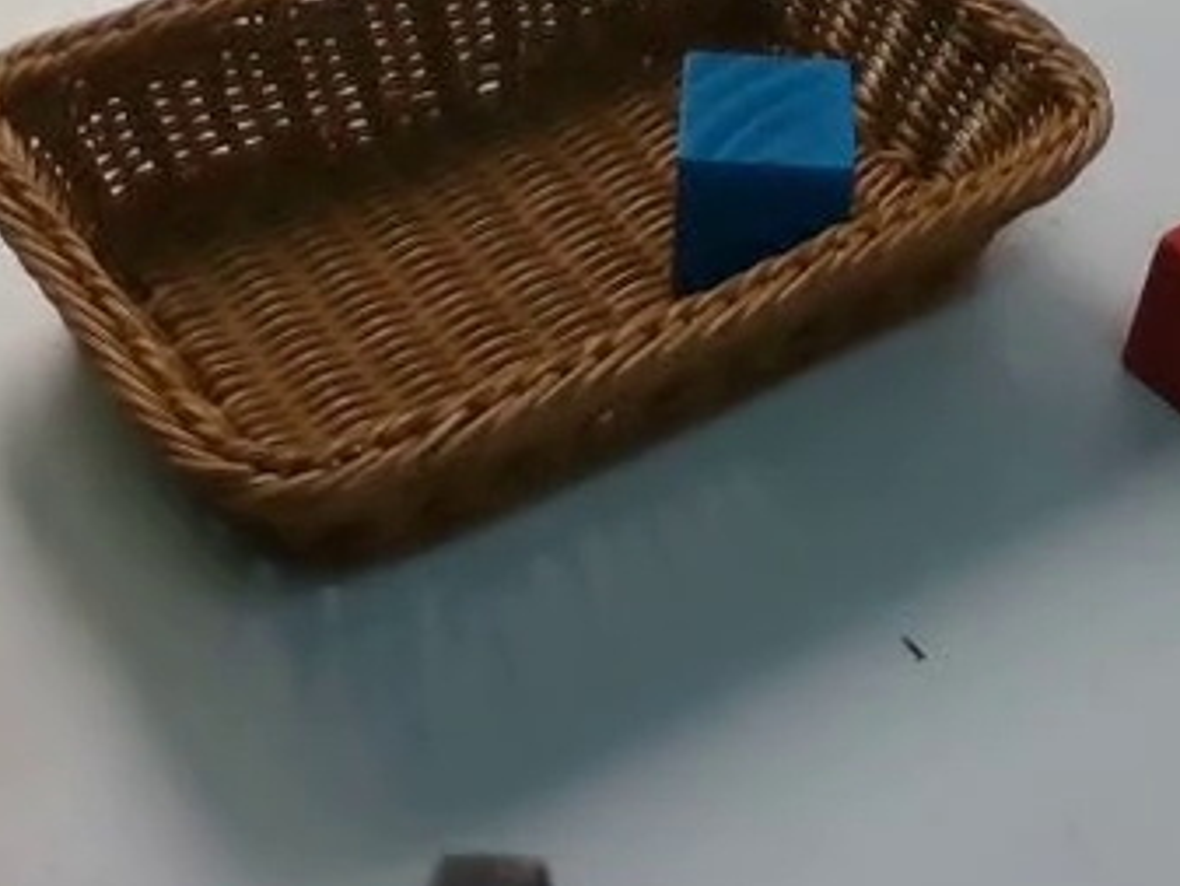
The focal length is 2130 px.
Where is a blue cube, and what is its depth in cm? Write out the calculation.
Pixel: (768, 124)
Edges: (676, 172), (851, 177)
Span in pixels = sqrt((851 - 676)**2 + (177 - 172)**2) = 175 px
Actual span ~ 4.9 cm
Depth = focal length * actual span / span in pixels = 2130 * 4.9 / 175 = 59.6 cm
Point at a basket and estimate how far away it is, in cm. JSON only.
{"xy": [334, 194], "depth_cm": 65.8}
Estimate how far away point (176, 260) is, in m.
0.63
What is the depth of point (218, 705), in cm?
53.2
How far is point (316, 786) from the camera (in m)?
0.52
